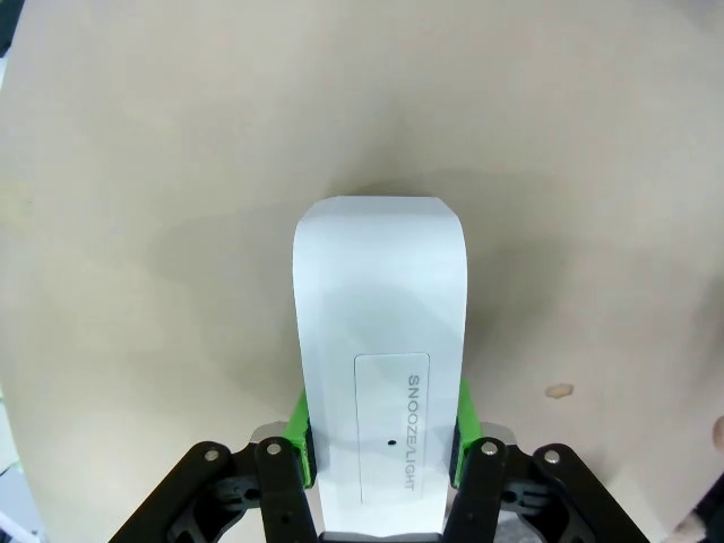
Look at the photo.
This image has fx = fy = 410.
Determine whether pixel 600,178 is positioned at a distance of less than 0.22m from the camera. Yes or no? yes
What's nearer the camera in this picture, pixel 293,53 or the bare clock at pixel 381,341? bare clock at pixel 381,341
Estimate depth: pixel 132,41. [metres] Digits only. 0.146
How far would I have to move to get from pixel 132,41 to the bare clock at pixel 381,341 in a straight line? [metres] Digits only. 0.174
